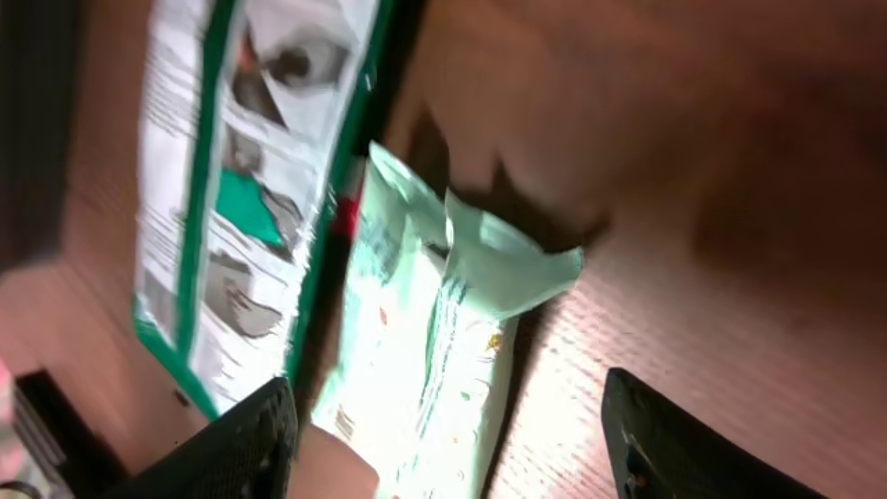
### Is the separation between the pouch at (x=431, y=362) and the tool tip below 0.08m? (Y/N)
Y

